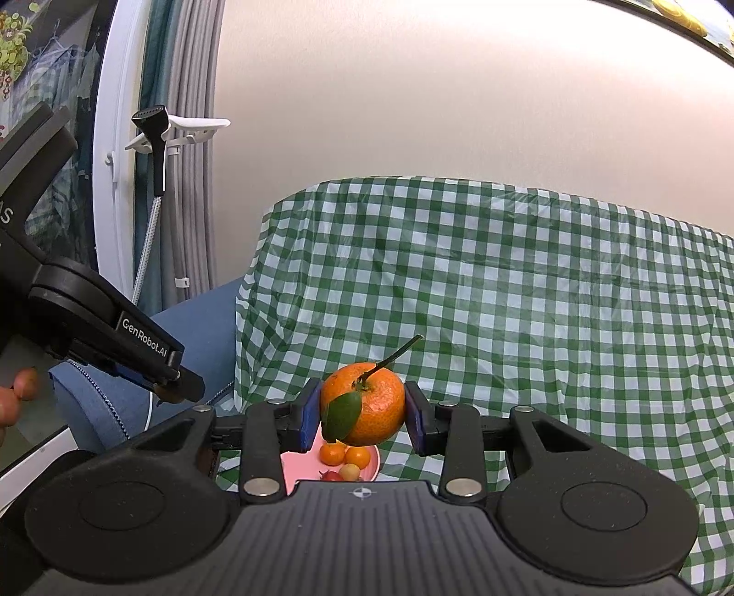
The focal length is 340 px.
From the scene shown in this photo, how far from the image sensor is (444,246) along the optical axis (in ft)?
2.620

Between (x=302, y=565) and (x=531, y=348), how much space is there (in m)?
0.761

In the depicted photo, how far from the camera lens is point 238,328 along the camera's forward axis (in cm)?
64.0

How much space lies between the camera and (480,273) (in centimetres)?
77.4

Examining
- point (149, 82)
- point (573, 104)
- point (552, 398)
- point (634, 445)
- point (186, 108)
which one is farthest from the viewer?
point (186, 108)

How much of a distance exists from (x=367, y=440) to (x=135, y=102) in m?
1.291

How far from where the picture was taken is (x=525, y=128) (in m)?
0.782

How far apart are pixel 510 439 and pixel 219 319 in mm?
627

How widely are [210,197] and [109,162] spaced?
0.432 meters

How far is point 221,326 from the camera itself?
0.614 meters

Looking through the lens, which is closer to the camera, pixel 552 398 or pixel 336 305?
pixel 552 398

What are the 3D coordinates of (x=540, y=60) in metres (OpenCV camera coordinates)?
(0.508, -0.710, 0.696)

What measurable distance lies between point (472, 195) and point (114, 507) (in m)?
0.863

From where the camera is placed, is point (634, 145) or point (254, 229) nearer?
point (634, 145)

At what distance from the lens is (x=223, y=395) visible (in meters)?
0.588

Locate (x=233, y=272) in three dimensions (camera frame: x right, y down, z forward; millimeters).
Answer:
(-495, -132, 1234)

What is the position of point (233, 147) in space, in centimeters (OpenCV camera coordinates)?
(-46.9, -57.0, 107.3)

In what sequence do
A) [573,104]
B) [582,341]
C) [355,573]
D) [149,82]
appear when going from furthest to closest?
[149,82], [573,104], [582,341], [355,573]

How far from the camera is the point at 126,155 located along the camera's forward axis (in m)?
0.878

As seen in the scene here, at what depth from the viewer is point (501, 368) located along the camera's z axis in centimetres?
68.1

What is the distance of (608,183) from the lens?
2.444 feet

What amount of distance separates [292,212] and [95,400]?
26.51 inches

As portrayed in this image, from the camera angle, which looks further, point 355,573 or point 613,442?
point 613,442
